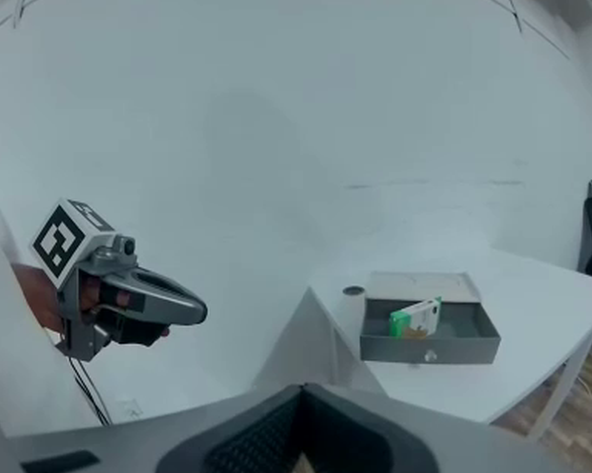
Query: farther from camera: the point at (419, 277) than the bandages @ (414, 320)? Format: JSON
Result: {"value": true}
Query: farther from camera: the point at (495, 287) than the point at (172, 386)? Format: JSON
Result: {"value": false}
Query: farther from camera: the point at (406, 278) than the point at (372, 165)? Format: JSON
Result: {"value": false}
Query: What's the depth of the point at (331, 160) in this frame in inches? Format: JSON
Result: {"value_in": 26.9}
